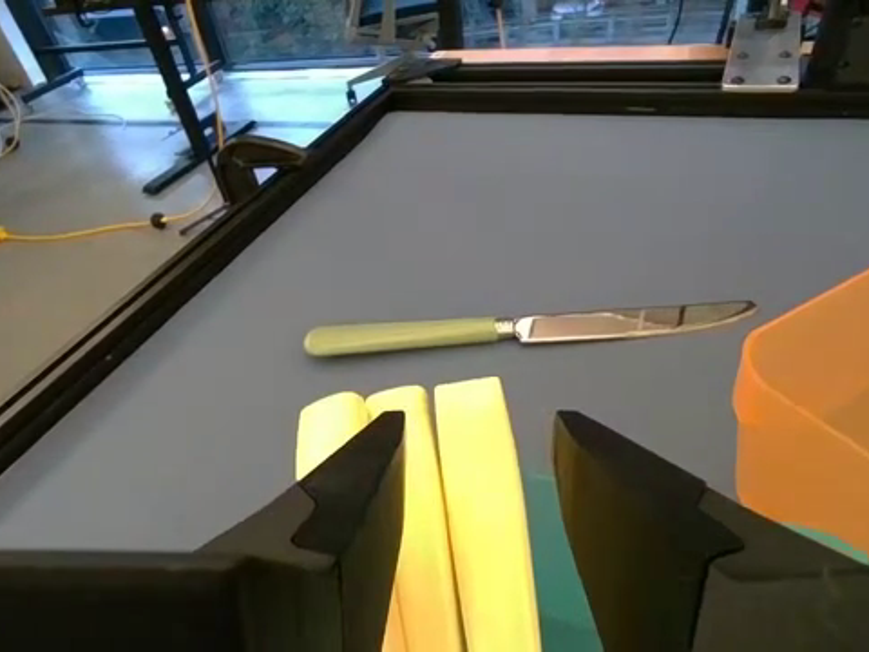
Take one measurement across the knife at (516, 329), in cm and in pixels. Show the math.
Physical size ~ 21.1 cm
Endpoints: (304, 342), (747, 316)
Apparent size = sqrt((747 - 304)**2 + (342 - 316)**2) = 444 px
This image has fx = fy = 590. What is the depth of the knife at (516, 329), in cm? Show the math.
Depth = focal length * physical size / apparent size = 590 * 21.1 / 444 = 28.0 cm
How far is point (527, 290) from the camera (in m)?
0.311
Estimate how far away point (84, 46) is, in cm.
350.5
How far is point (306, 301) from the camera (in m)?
0.335
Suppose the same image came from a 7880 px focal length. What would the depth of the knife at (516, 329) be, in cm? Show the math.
Depth = focal length * physical size / apparent size = 7880 * 21.1 / 444 = 374.5 cm
